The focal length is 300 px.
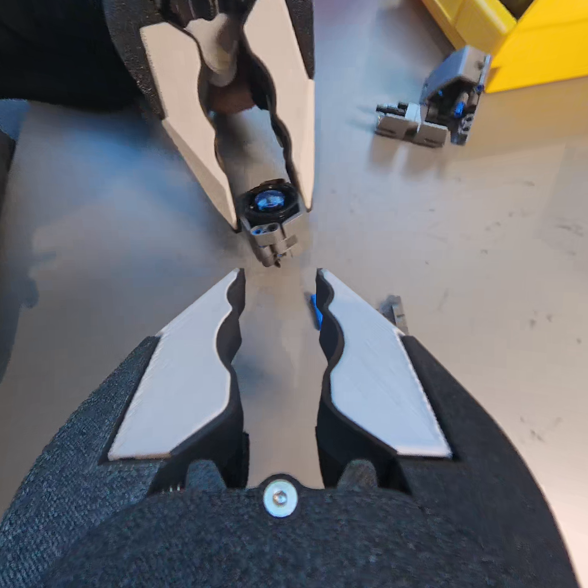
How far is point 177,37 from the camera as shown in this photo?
0.148m

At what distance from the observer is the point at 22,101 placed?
0.270 meters

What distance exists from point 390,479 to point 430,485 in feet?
0.034

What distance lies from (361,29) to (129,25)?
0.263 m

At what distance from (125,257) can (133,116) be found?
0.141 m

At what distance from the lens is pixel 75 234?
0.216 m

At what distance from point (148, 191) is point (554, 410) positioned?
0.997 feet

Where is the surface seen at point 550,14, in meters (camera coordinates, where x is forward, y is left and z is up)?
(0.223, -0.177, 0.193)

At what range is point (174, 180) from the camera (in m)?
0.237

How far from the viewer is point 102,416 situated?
0.218 ft

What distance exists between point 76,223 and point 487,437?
26.8 cm

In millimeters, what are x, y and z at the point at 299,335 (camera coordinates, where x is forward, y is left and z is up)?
(191, -3, -27)

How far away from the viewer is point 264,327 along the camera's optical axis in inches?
7.58

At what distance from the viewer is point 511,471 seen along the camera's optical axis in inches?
2.36

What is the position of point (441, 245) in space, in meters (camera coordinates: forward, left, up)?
(0.219, -0.102, 0.033)

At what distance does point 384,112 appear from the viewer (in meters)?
0.256

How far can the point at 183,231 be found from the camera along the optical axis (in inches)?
8.62
